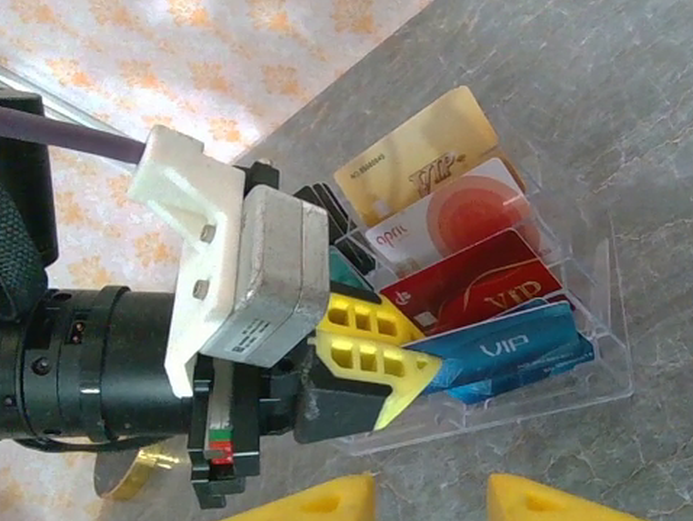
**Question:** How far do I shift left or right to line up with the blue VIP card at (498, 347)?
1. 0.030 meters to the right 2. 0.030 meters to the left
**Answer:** 1

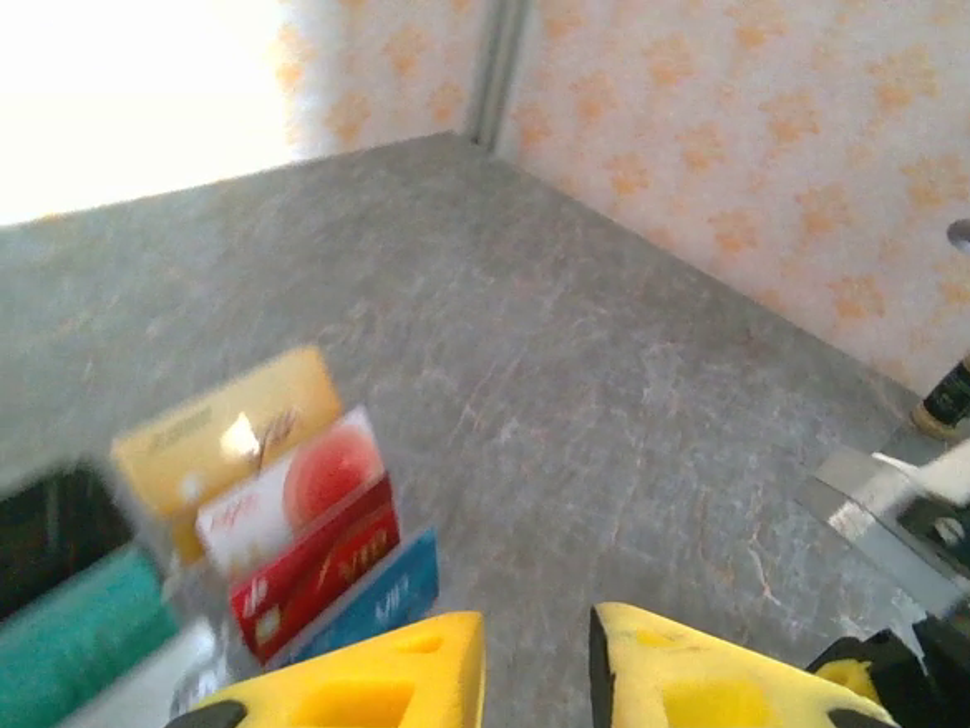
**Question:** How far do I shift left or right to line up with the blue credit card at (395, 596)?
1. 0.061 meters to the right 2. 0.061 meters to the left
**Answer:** 2

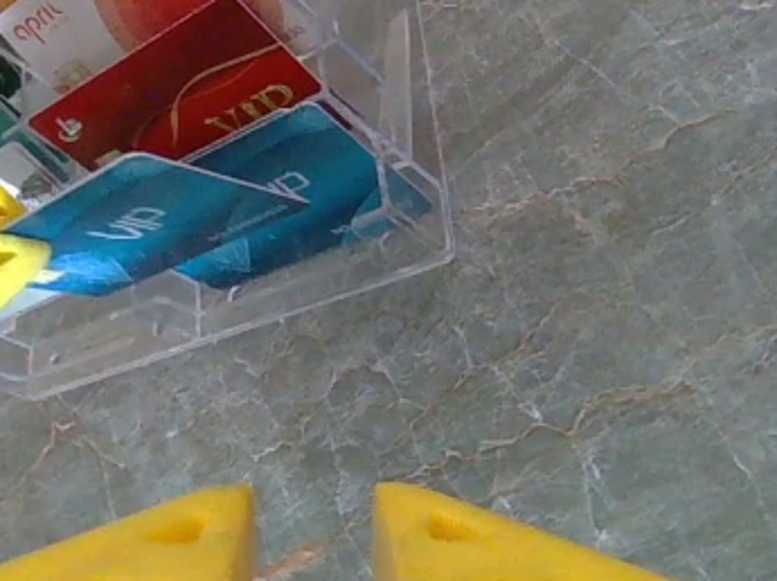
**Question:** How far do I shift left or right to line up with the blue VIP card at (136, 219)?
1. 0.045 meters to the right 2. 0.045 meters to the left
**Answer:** 2

